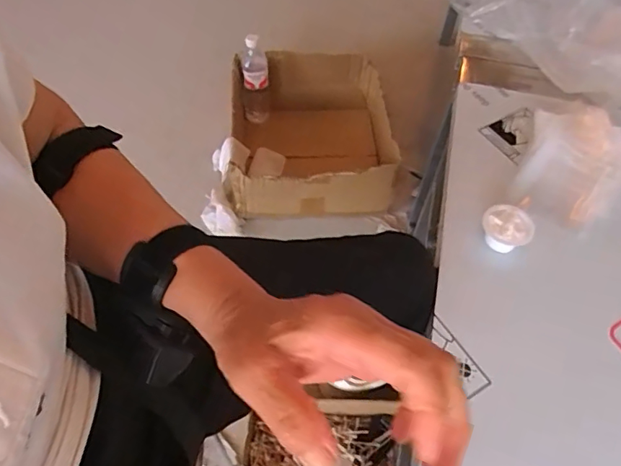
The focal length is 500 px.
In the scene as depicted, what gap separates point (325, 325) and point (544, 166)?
1.611 ft

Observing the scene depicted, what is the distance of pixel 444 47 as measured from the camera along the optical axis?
154.4 cm

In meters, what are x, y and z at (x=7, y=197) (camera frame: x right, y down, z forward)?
(-0.130, -0.015, 0.214)

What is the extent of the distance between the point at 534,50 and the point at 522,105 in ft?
0.361

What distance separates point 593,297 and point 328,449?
0.428 metres

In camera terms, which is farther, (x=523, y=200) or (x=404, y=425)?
(x=523, y=200)

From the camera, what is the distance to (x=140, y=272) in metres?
0.316

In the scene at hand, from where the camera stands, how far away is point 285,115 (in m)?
1.336

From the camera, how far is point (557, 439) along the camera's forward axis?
45.5cm

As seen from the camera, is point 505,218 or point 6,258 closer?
point 6,258

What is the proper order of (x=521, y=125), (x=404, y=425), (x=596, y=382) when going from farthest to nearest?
1. (x=521, y=125)
2. (x=596, y=382)
3. (x=404, y=425)

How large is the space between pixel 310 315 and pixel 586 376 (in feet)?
1.244

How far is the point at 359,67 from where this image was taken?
4.128ft

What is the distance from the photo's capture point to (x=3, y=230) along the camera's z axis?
8.29 inches

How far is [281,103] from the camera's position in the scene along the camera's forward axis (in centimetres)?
133.3

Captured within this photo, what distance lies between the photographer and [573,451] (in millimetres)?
448

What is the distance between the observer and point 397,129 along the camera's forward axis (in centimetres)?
131.8

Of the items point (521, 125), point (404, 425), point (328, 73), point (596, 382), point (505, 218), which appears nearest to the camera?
point (404, 425)

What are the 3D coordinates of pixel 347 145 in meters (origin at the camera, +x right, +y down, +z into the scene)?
(0.090, -0.215, 1.241)

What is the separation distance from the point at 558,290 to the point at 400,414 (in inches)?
13.75

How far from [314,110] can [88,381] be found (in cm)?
112.7

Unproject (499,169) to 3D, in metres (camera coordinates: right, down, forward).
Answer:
(0.239, -0.081, 0.642)

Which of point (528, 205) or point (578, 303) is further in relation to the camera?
point (528, 205)
